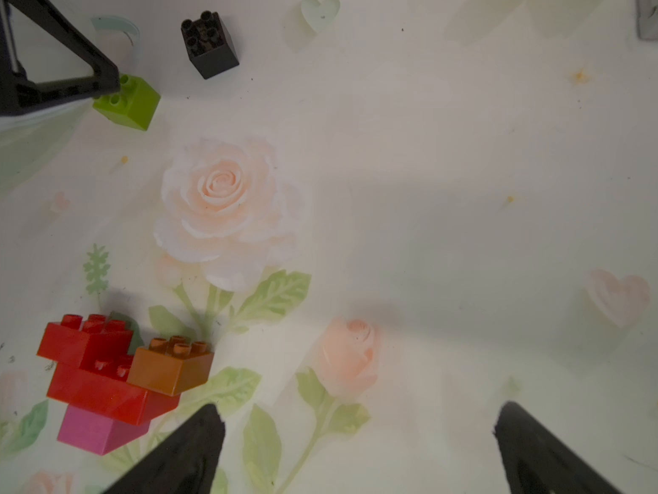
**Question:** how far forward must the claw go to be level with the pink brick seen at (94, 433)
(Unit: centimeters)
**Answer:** The along-axis distance from the fingertips to the pink brick seen at (94, 433) works out to 4.1 cm.

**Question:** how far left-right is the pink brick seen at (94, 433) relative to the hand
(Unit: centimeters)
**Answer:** With respect to the gripper tips, the lateral displacement of the pink brick seen at (94, 433) is 15.7 cm left.

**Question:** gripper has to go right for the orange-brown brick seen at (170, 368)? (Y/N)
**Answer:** N

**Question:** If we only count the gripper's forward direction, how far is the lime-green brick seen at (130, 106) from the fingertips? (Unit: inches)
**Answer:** In the pointing direction, the distance still to close between the jaws and the lime-green brick seen at (130, 106) is 7.0 in.

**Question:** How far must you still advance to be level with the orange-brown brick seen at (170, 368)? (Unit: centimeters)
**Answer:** Along the tool axis, the orange-brown brick seen at (170, 368) sits beyond the tool tip by 5.8 cm.

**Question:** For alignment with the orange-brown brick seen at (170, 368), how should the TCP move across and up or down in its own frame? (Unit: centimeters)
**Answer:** In the gripper frame, pointing the fingers straight at the orange-brown brick seen at (170, 368) calls for a shift of 11.2 cm left and 4.4 cm down.

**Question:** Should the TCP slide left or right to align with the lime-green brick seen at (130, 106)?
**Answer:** The side of the gripper that the lime-green brick seen at (130, 106) is on is the left.

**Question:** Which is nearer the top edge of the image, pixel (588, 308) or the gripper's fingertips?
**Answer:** Pixel (588, 308) is closer to the top edge than the gripper's fingertips.

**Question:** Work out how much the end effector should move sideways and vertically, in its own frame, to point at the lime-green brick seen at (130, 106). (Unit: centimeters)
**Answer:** To center the lime-green brick seen at (130, 106) on the tool axis, the gripper moves 17.7 cm left and 8.3 cm up.

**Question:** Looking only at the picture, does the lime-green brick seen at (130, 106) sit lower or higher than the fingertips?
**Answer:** The lime-green brick seen at (130, 106) is higher in the picture.

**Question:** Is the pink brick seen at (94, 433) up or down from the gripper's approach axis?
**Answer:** For pointing at the pink brick seen at (94, 433), the required vertical shift in the tool frame is down.

